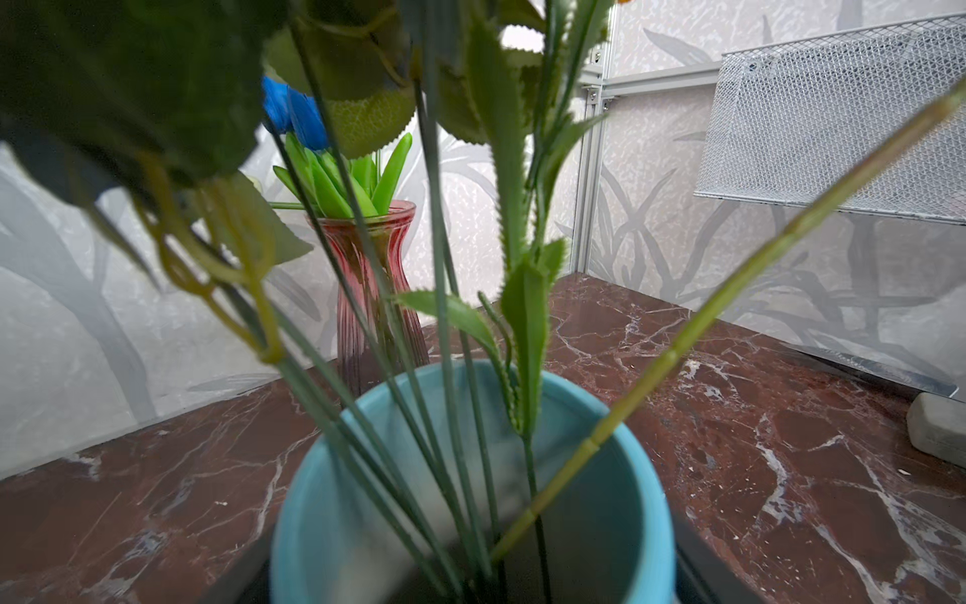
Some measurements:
How far would the fingers have to move in a straight line to touch the light blue vase? Give it in inches.
Answer: 1.5
